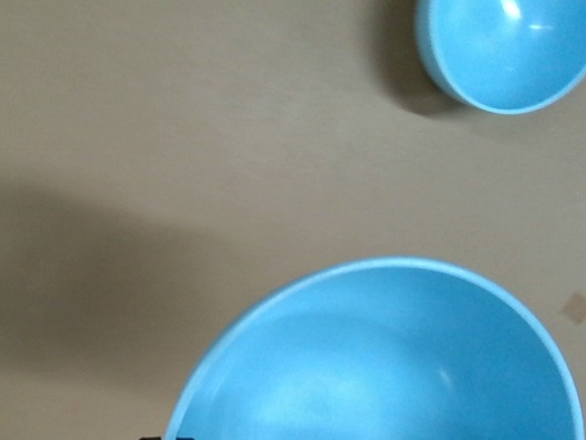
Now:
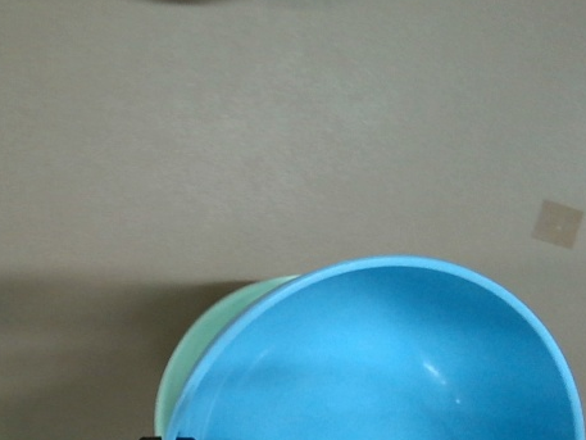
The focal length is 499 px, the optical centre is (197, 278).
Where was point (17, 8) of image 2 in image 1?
[326, 90]
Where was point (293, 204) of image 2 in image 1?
[434, 255]
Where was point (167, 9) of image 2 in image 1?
[410, 116]
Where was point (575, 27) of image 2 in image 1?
out of view
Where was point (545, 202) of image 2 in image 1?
[575, 294]
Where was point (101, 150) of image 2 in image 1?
[340, 191]
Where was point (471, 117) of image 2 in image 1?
[554, 231]
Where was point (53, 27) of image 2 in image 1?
[342, 108]
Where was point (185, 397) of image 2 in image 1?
moved
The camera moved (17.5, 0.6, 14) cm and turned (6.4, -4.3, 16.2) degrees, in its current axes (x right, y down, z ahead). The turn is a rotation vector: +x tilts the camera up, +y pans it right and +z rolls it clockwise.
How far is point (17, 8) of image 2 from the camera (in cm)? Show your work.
Same point in image 1: (326, 90)
Lens distortion: small
Without the rotation = (326, 90) rotated by (-6.4, 4.3, -16.2) degrees = (311, 115)
Disparity in x = 311 - 17 = 294 px
Pixels from centre = 311 - 197 = 114 px
Depth = (focal length · move right - pixels from centre · move ahead) / disparity = (499 · 17.5 - 114 · 14) / 294 = (8732.5 - 1596) / 294 = 7136.5 / 294 = 24.3 cm
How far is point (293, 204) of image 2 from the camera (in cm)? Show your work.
Same point in image 1: (434, 255)
Lens distortion: small
Without the rotation = (434, 255) rotated by (-6.4, 4.3, -16.2) degrees = (471, 237)
Disparity in x = 471 - 293 = 178 px
Pixels from centre = 471 - 197 = 274 px
Depth = (focal length · move right - pixels from centre · move ahead) / disparity = (499 · 17.5 - 274 · 14) / 178 = (8732.5 - 3836) / 178 = 4896.5 / 178 = 27.5 cm
